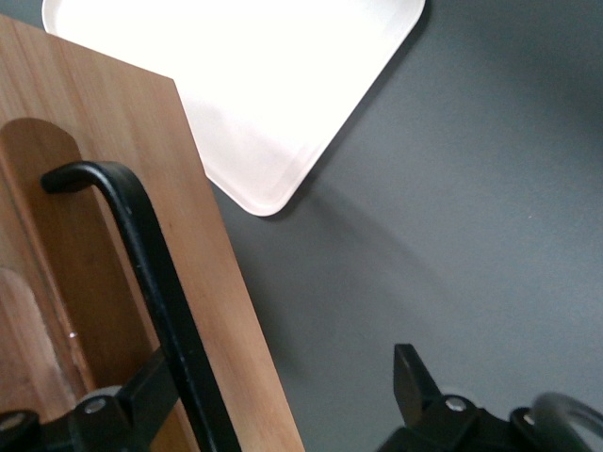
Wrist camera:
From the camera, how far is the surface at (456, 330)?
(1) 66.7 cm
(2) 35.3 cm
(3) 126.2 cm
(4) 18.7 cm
(2) 35.3 cm
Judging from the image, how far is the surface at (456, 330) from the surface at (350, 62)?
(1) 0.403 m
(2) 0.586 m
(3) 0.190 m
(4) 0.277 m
(4) 0.277 m
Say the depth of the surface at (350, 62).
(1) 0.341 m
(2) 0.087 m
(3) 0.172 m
(1) 0.341 m
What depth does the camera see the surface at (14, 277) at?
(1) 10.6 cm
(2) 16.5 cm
(1) 10.6 cm
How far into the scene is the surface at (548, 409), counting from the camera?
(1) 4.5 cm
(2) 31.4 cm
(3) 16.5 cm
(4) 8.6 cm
(2) 31.4 cm
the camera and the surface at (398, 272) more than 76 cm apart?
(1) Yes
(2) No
(2) No
